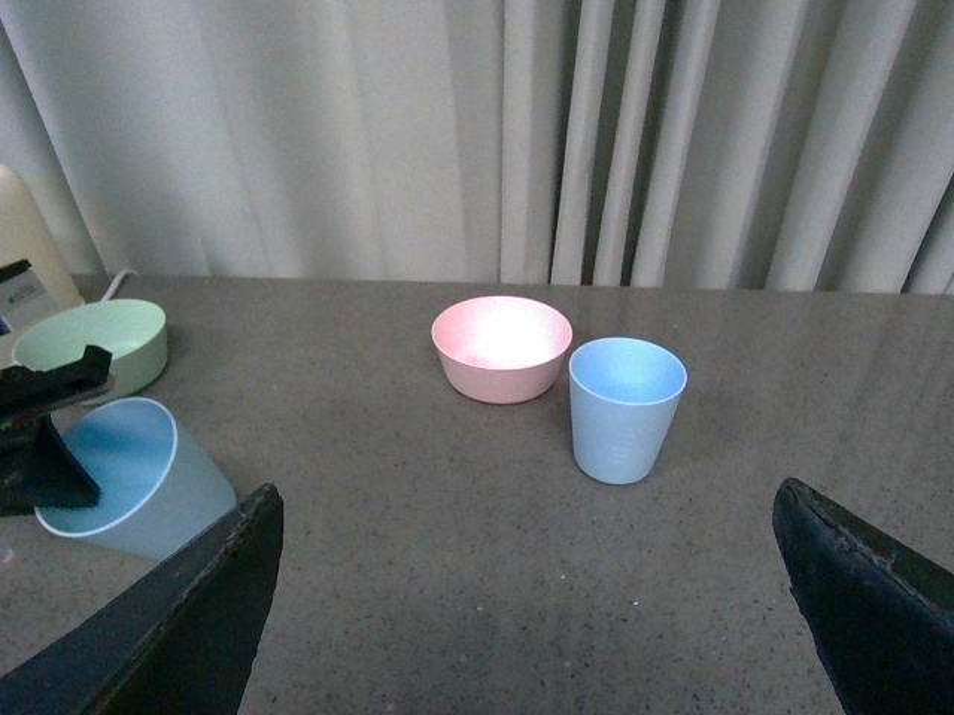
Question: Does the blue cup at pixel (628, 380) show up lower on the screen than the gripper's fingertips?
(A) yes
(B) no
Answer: B

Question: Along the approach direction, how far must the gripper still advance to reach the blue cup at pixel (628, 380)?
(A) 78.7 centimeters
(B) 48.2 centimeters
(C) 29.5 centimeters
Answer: C

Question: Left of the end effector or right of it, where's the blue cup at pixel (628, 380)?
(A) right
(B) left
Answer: A

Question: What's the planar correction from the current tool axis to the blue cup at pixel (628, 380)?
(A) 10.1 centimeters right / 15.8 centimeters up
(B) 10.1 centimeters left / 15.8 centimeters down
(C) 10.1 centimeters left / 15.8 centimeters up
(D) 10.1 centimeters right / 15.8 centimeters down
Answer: D

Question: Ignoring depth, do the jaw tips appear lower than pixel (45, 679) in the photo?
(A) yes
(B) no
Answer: B

